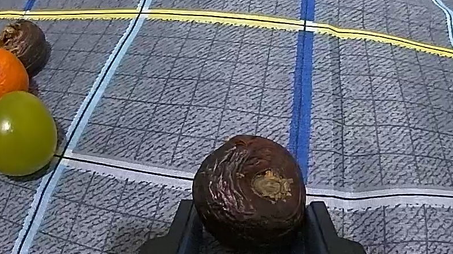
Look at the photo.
Prompt: What gripper opening do I need for the dark brown fruit at (246, 191)? No need to be exact. Answer in a sentence.
Response: Edge to edge, the dark brown fruit at (246, 191) spans 0.04 m.

Prompt: Based on this photo, what's the distance between the green tomato at (17, 129) and the dark brown fruit at (246, 191)? No need to be exact. Answer in a sentence.
Response: The segment joining the green tomato at (17, 129) and the dark brown fruit at (246, 191) has a length of 0.09 m.

